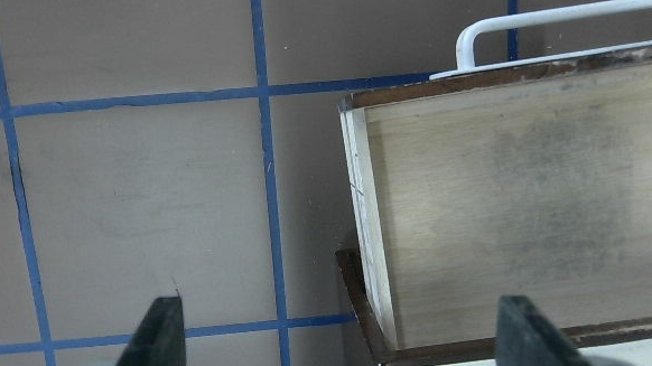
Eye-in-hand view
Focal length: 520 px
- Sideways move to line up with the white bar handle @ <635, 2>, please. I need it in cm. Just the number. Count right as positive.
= 20.5
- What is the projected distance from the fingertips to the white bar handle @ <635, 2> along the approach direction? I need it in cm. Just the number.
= 22.0
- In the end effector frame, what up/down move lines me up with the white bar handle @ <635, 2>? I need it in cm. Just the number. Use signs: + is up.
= 11.2
